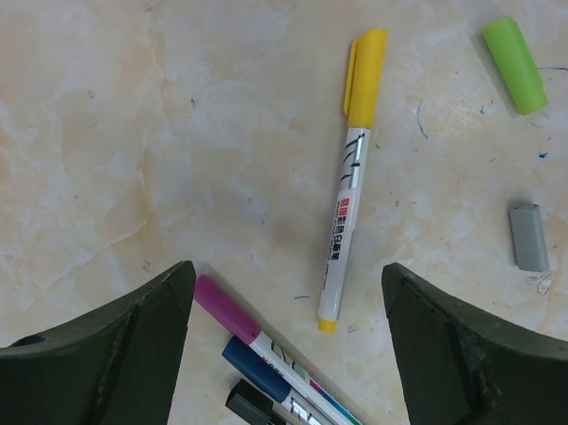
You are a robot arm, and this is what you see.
Quick check: fingertips to the yellow cap near 367,52, along the approach axis, how far (mm)?

78

What about the blue cap near 237,353, within 40 millimeters of the jaw tips? Return a boolean.

false

In which direction and by how much should the end effector translate sideways to align with the light green cap near 503,37 (mm)?

right by 89

Which direction and how far sideways to align the fingertips with the yellow cap near 367,52 (mm)?

right by 33

